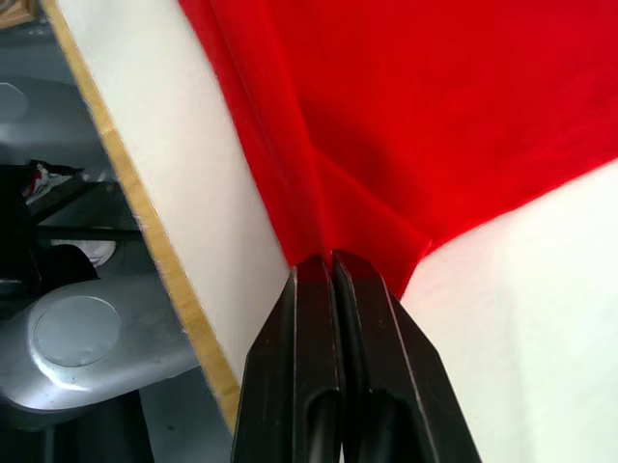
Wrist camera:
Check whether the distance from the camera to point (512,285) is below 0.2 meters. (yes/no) yes
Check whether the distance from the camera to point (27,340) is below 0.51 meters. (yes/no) yes
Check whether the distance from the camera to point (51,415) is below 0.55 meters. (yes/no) yes
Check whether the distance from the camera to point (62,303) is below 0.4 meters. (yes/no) yes
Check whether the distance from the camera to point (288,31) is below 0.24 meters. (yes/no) yes
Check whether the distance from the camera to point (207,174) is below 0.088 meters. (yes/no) no
